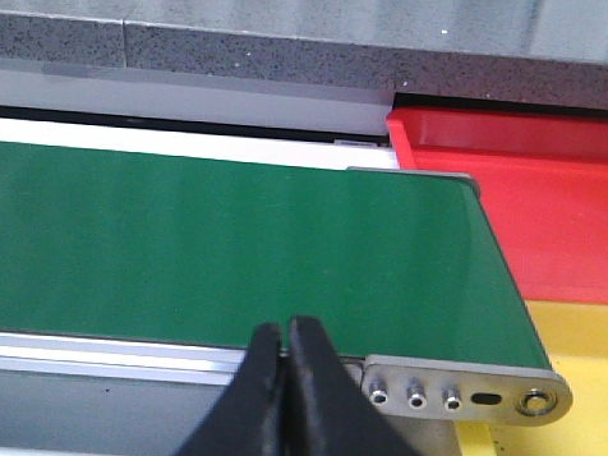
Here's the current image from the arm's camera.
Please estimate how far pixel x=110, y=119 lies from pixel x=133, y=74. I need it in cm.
4.9 cm.
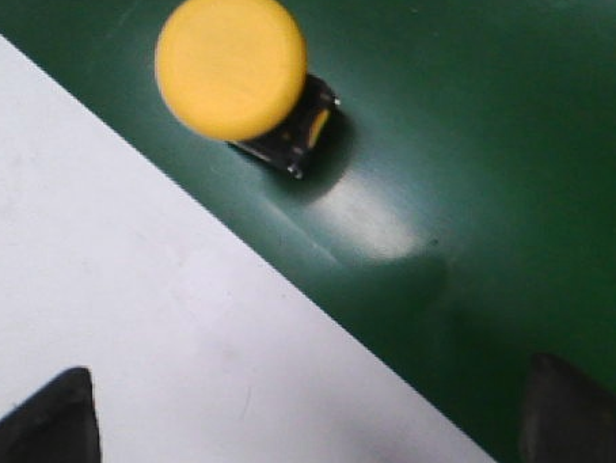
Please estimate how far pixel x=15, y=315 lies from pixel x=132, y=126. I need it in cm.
12.7 cm.
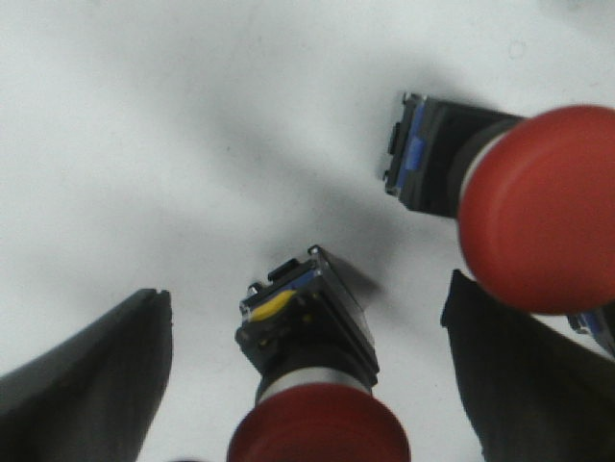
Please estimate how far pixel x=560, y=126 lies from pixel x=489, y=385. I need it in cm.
5.4 cm.
